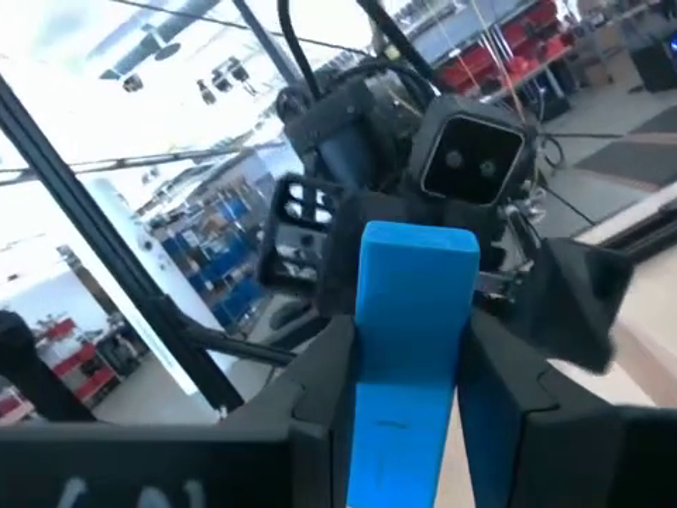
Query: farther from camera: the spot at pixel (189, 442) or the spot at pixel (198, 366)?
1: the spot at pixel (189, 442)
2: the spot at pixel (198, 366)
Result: 2
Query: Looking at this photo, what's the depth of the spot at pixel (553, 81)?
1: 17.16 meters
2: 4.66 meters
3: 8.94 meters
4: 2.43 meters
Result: 2
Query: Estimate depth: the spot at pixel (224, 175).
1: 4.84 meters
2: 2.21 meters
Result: 1
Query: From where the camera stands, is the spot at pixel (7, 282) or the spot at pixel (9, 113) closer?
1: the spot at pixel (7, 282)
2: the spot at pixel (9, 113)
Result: 2
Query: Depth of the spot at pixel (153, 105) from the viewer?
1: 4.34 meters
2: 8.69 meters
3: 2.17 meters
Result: 1
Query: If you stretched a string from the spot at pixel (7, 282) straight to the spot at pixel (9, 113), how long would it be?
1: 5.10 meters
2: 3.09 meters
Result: 1
